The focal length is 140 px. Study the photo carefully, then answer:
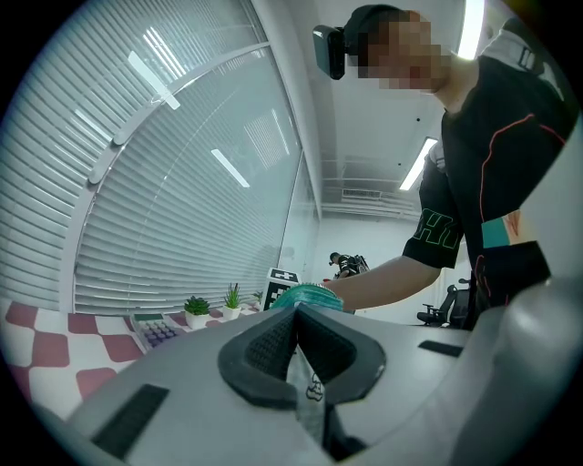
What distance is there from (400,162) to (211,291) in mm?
3323

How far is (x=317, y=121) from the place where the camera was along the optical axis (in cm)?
187.4

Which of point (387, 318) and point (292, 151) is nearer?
point (292, 151)

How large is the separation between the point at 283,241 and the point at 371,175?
2.678 meters

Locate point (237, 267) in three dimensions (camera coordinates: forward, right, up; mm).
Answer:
(640, -276, -161)

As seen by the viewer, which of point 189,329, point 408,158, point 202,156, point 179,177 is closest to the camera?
point 189,329

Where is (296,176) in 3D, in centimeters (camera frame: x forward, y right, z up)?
(130.5, 3.0, 58.2)

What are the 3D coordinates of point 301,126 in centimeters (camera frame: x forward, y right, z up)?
(124.1, 9.0, 115.8)

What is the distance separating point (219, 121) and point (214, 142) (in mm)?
95

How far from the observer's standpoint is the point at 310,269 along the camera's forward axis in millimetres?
2671

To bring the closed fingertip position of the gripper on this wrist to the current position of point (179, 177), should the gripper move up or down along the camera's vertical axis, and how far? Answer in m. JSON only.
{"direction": "up", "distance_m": 0.226}

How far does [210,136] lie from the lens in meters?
0.395

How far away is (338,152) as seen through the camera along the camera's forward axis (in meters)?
2.318

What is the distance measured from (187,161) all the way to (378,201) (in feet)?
11.272

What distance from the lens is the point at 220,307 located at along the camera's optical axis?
1.700ft

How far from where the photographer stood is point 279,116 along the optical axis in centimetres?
83.0

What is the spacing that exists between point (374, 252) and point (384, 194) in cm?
141.1

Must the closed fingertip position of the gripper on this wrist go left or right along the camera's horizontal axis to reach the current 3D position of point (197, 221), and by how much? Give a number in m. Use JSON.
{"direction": "left", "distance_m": 0.339}

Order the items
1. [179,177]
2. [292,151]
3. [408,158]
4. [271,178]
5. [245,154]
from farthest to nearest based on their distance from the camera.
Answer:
1. [408,158]
2. [292,151]
3. [271,178]
4. [245,154]
5. [179,177]

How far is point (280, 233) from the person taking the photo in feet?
3.546

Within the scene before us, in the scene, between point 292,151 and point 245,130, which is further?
point 292,151

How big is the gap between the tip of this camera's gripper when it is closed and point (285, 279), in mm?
125

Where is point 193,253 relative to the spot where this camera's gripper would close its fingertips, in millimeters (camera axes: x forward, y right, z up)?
(303, -353, -12)

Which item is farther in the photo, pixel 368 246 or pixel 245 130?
pixel 368 246

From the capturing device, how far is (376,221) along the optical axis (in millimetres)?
3117

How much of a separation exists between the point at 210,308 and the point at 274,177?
0.842 m

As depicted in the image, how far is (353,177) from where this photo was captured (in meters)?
2.833
